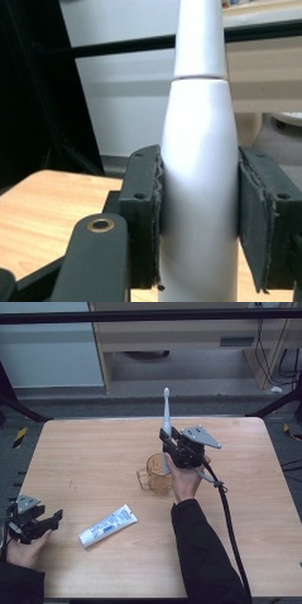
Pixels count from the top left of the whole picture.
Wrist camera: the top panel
Input: I need to know: is the spot at pixel (108,36) nearer the camera than the white electric toothbrush at (199,168) is? Write 1 for yes and 0 for no.
Output: 0
Input: For this photo, is the spot at pixel (256,245) or the spot at pixel (29,106) closer to the camera?
Output: the spot at pixel (256,245)
Input: Camera distance of the spot at pixel (183,85)? (Unit: cm)
Output: about 9.9 cm
Input: What's the distance to the spot at pixel (89,161) from the camera position? (Unit: cm)
Output: about 155.8 cm
Input: In the actual world, the spot at pixel (108,36) is how far from the white electric toothbrush at (199,168)? (Unit: cm)
Output: about 150.2 cm
Input: Find the distance between the spot at pixel (128,116) and the camera. (Unit: cm)
Output: about 158.5 cm
Input: How far does the camera sit from the spot at pixel (226,129)? (Unit: cm)
Output: about 9.6 cm
